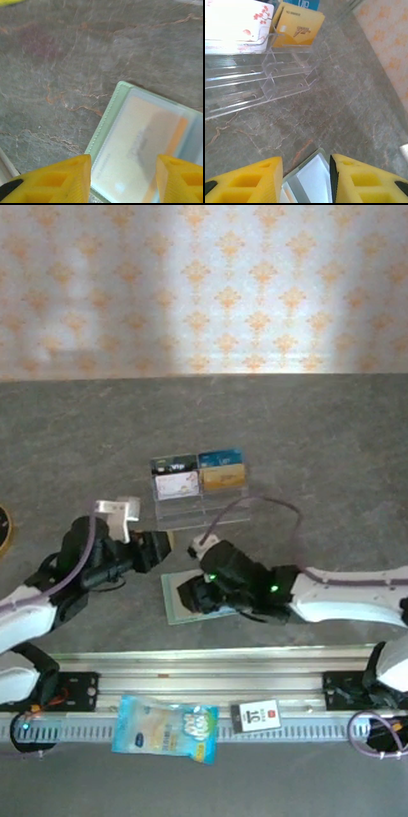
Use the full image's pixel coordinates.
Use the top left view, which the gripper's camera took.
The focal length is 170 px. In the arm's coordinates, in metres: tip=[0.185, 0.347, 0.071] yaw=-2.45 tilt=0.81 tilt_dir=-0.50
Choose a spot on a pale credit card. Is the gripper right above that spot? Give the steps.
Pale credit card: pixel (134, 148)
Spot straight below the gripper: (145, 157)
Offset right in the picture ≈ -0.009 m
Offset up in the picture ≈ 0.008 m
Picture right, in the arm's axes = (cos(yaw), sin(yaw)) = (cos(-2.45), sin(-2.45)) = (-0.770, -0.638)
Picture up, in the arm's axes = (-sin(yaw), cos(yaw)) = (0.638, -0.770)
Move = offset right × picture right + offset up × picture up = -0.009 × (-0.770, -0.638) + 0.008 × (0.638, -0.770) = (0.012, 0.000) m
New position = tip + move = (0.185, 0.347) + (0.012, 0.000) = (0.197, 0.347) m
Length of the move = √(0.012² + 0.000²) = 0.012 m
Lined up (within 0.02 m)? 0.012 < 0.02, so yes
